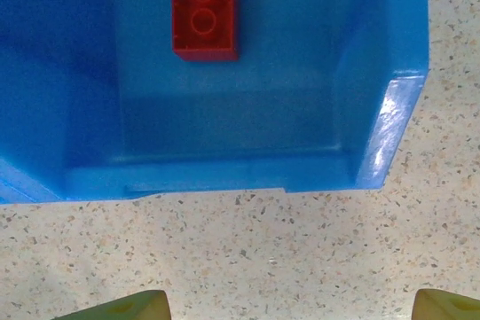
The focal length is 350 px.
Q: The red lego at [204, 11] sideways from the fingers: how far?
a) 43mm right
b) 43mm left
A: b)
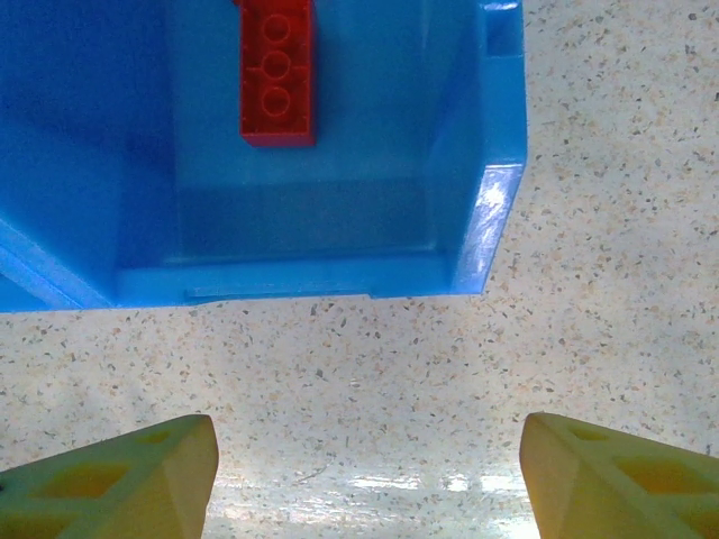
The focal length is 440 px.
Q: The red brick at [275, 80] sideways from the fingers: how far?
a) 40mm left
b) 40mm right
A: a)
